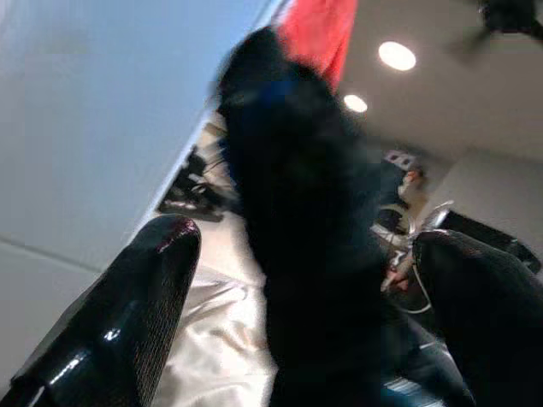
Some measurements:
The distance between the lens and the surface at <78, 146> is 0.232 m.
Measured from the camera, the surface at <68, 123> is 0.225 m away.
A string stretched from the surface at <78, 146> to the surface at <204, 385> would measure 0.209 m.
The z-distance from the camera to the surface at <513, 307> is 0.065 m.
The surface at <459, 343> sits 0.081 m from the camera.
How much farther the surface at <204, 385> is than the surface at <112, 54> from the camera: 0.062 m.
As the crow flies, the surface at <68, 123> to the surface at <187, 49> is 0.093 m.
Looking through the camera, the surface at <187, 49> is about 0.240 m away.
